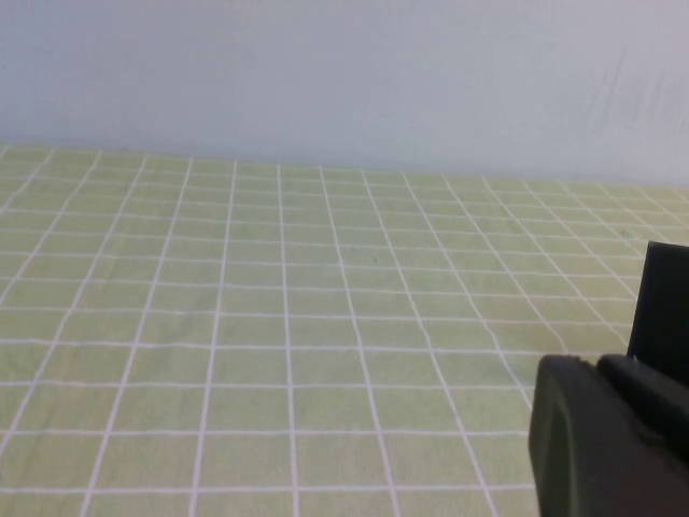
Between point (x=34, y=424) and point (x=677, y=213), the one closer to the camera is point (x=34, y=424).
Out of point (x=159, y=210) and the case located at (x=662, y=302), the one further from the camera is point (x=159, y=210).
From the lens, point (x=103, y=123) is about 28.7 inches away.
